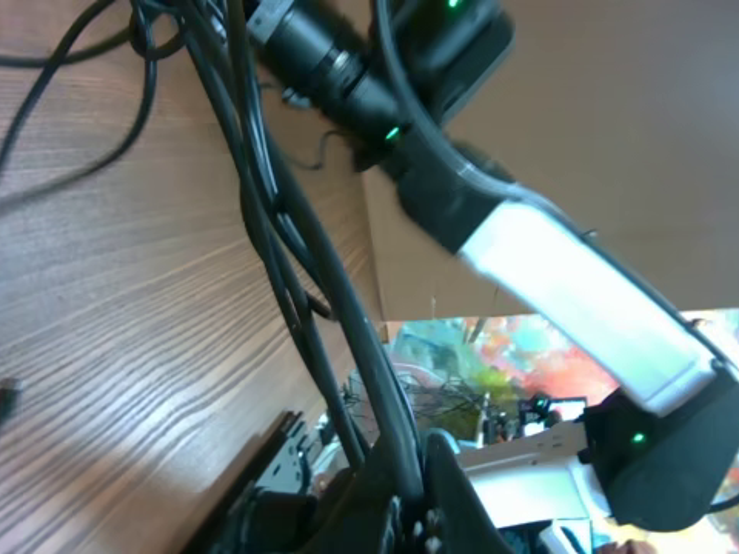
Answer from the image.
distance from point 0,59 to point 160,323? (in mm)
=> ~209 mm
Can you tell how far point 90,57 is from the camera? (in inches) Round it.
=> The camera is 15 in from point 90,57.
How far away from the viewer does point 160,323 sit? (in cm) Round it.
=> Its depth is about 43 cm.
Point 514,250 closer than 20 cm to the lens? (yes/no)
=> no
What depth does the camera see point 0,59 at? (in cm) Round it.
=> I'd say 32 cm.
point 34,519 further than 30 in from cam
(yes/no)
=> no
